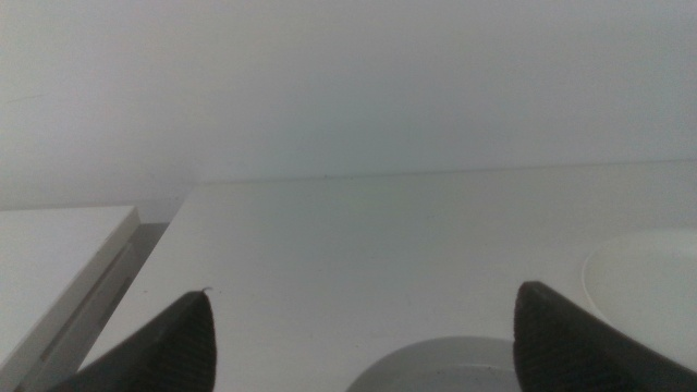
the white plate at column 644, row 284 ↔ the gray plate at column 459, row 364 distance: 18.7 cm
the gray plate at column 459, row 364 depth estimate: 34.2 cm
